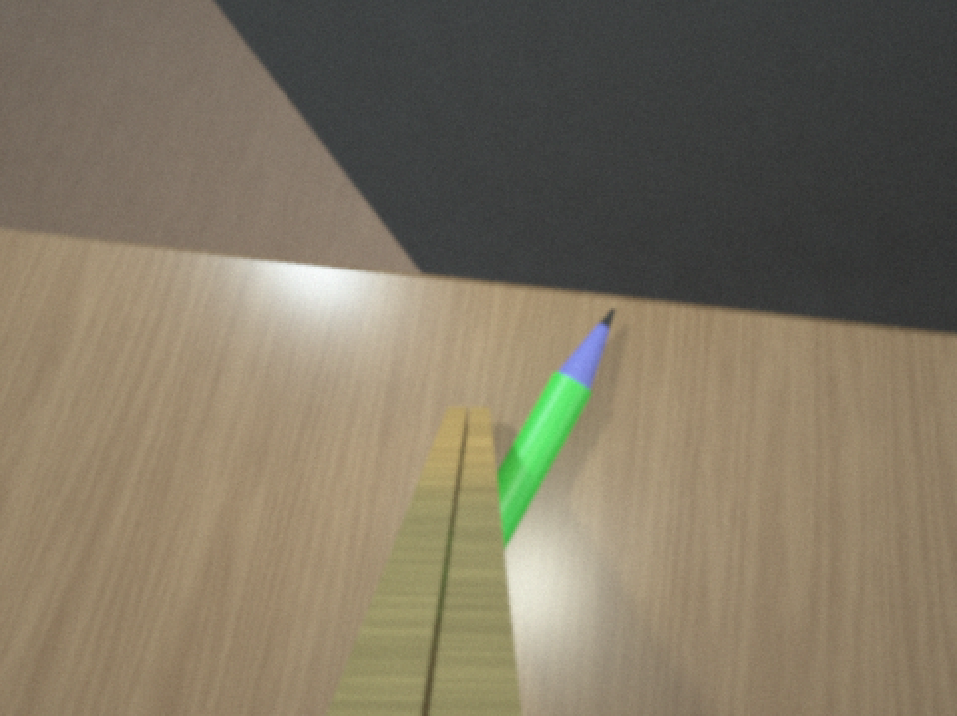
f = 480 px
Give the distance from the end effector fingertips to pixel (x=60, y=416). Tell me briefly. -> Something like 139 millimetres.
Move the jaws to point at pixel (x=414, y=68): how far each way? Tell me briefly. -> Shift 56 millimetres left and 81 millimetres up.
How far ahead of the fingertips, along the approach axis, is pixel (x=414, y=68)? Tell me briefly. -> Around 287 millimetres forward.
